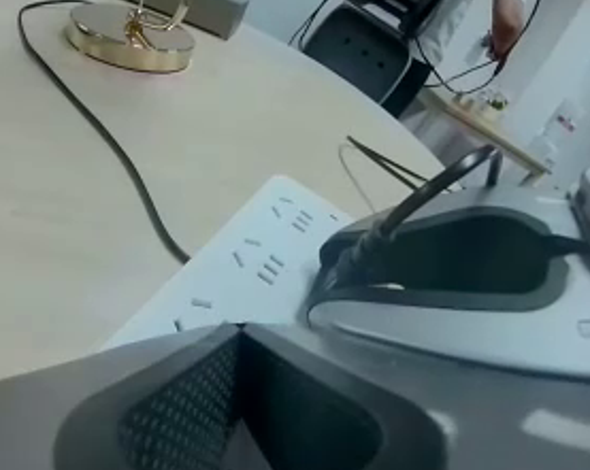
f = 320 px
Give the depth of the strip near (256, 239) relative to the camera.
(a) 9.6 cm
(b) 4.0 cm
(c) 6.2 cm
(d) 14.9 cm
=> d
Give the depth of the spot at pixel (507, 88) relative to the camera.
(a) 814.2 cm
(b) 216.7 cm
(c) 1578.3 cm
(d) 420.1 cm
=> b
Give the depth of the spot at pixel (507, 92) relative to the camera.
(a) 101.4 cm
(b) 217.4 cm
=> b
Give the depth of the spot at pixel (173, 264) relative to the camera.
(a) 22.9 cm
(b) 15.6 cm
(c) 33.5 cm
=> b
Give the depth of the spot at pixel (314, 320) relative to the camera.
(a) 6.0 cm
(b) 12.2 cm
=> b
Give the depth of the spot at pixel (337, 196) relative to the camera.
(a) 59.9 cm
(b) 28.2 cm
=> b
